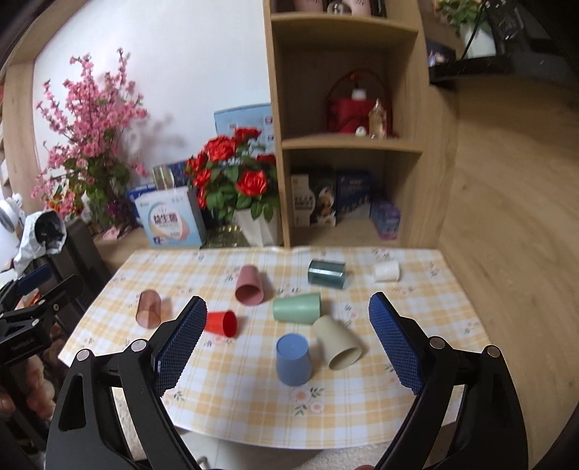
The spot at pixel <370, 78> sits 658 mm from the camera.
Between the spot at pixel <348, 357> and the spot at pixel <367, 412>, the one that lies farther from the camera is the spot at pixel <348, 357>.
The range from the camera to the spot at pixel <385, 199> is 849 mm.
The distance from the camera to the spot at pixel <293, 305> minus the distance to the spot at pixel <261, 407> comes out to 148 mm.
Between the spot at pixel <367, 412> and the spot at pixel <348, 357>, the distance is 128 mm.
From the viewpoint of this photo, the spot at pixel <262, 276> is 654 mm away.
